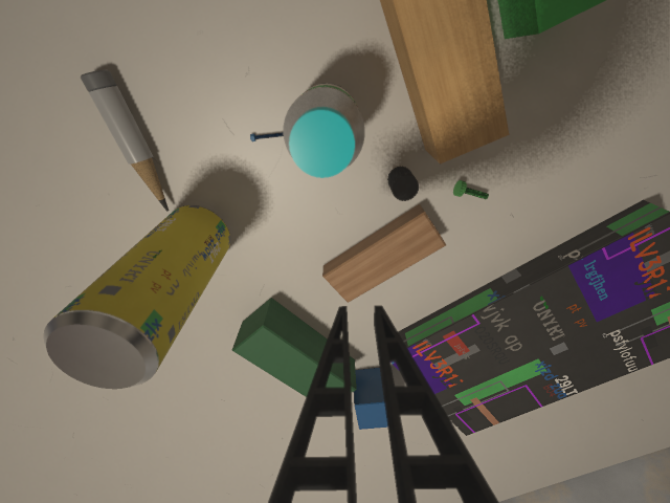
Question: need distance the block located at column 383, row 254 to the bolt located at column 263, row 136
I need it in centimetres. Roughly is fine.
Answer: 13 cm

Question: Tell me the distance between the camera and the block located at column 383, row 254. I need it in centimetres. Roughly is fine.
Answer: 26 cm

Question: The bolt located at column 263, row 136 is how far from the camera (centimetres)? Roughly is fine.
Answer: 23 cm

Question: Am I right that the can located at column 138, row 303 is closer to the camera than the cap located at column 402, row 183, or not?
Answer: yes

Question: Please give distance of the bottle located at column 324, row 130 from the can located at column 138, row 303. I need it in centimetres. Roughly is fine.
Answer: 12 cm

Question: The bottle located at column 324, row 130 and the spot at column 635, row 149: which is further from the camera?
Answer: the spot at column 635, row 149

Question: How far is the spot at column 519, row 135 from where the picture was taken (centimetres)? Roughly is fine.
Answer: 23 cm

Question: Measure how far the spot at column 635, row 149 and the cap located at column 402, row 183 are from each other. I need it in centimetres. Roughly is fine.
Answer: 18 cm

